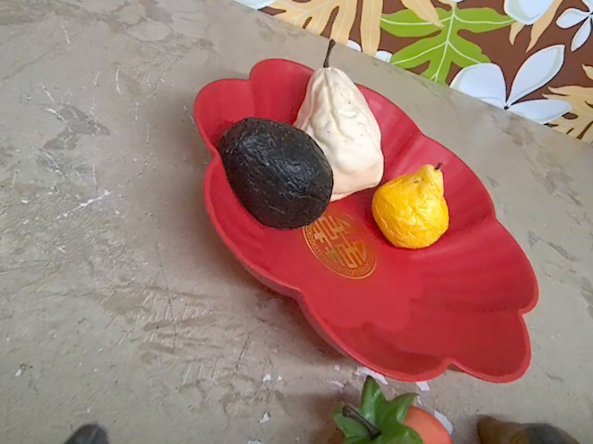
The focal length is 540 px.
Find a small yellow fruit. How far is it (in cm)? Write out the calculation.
Position in the image: (412, 198)
Edges: (378, 226), (445, 198)
Span in pixels = √((445 - 378)² + (226 - 198)²) = 73 px
True span ≈ 5.1 cm
Depth = focal length · true span / span in pixels = 540 · 5.1 / 73 = 37.7 cm
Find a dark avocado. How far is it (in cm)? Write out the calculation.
Position in the image: (280, 172)
Edges: (246, 118), (309, 223)
Span in pixels = √((309 - 246)² + (223 - 118)²) = 122 px
True span ≈ 7.3 cm
Depth = focal length · true span / span in pixels = 540 · 7.3 / 122 = 32.3 cm
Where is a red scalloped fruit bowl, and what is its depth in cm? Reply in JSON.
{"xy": [417, 311], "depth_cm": 36.5}
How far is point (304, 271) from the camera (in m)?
0.338
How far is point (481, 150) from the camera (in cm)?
62.5
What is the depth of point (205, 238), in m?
0.319
